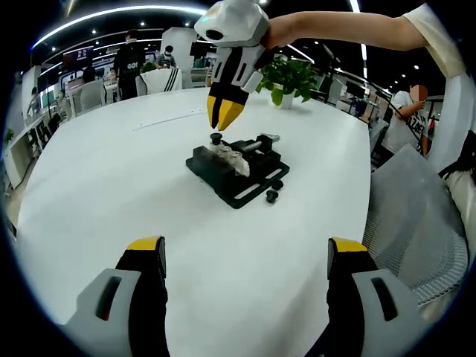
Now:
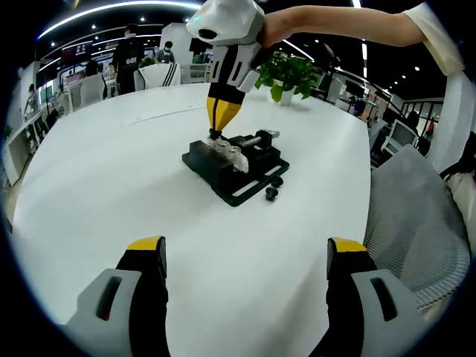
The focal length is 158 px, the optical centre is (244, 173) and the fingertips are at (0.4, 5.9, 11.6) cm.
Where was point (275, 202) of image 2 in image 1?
[275, 204]
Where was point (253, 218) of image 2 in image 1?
[255, 220]
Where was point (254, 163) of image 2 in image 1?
[255, 168]
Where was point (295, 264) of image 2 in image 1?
[296, 264]
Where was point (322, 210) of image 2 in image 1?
[322, 212]
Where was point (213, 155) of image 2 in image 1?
[216, 160]
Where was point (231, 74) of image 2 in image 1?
[236, 75]
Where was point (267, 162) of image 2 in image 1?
[268, 166]
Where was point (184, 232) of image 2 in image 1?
[187, 235]
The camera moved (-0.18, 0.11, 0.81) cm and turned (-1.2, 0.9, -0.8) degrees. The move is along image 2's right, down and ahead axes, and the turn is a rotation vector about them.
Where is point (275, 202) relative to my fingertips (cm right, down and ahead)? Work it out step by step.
Same point in image 1: (275, 204)
Lens distortion: small
Without the rotation = (275, 204) rotated by (1.2, -0.9, 0.8) degrees = (272, 201)
Disparity in x = 272 − 275 = -3 px, too small to triangulate
Estimated depth ≈ 22.0 cm
Right of the camera ≈ 4.5 cm
Down from the camera ≈ 4.1 cm
Offset = (right, down, depth) − fingertips = (4.5, 4.1, 22.0) − (0.4, 5.9, 11.6) = (4.1, -1.8, 10.4) cm
Between the fingers? no
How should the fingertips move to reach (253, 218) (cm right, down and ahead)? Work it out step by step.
Same point in image 1: (255, 220)
Lens distortion: small
Without the rotation = (255, 220) rotated by (1.2, -0.9, 0.8) degrees = (252, 217)
Disparity in x = 252 − 253 = -1 px, too small to triangulate
Estimated depth ≈ 19.3 cm
Right of the camera = (x − centre x) × depth ÷ focal length = (253 − 244) × 19.3 ÷ 158 = 1.1 cm
Down from the camera = (y − centre y) × depth ÷ focal length = (218 − 173) × 19.3 ÷ 158 = 5.5 cm
Offset = (right, down, depth) − fingertips = (1.1, 5.5, 19.3) − (0.4, 5.9, 11.6) = (0.7, -0.4, 7.7) cm
Between the fingers? no
